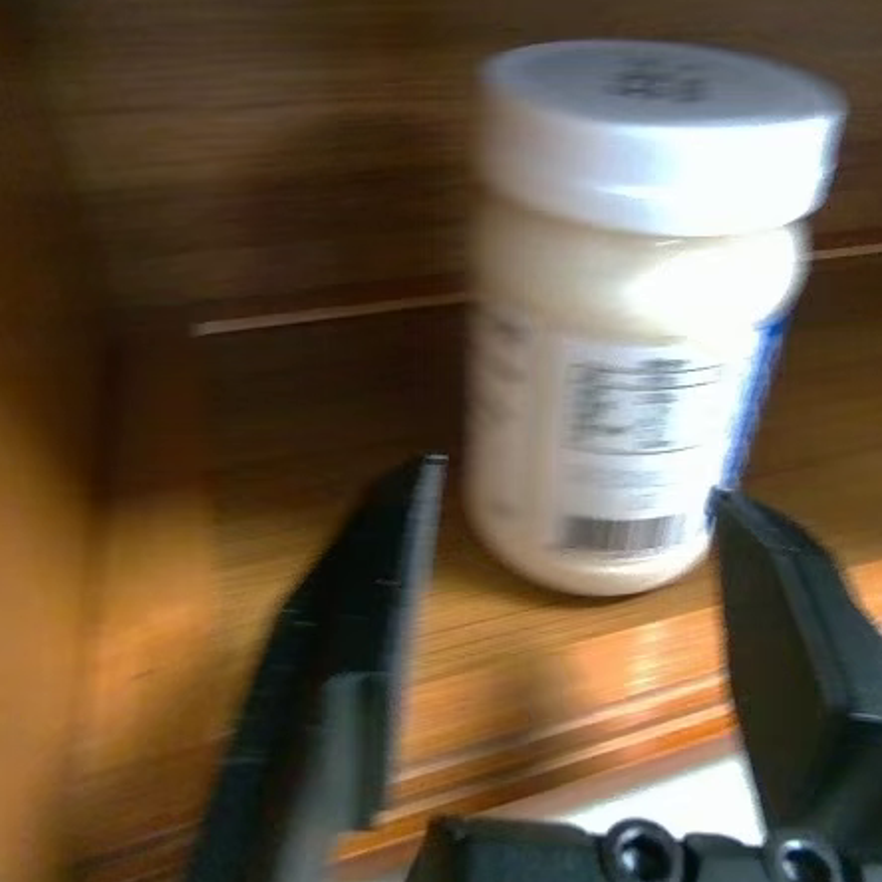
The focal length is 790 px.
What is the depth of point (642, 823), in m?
0.066
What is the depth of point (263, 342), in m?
0.224
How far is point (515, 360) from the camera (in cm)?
13.1
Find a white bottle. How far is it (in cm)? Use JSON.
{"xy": [650, 169], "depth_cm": 10.7}
